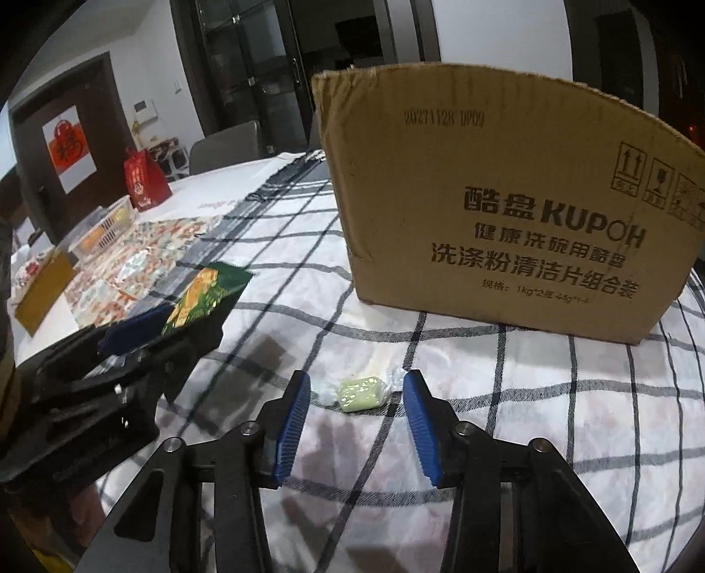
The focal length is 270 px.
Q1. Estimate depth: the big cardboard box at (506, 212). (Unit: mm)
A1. 107 millimetres

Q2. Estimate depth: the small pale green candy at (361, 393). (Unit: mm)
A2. 143 millimetres

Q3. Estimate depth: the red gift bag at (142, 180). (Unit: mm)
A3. 544 millimetres

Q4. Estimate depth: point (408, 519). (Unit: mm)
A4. 99 millimetres

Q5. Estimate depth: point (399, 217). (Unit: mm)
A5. 132 millimetres

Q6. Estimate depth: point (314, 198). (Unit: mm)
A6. 352 millimetres

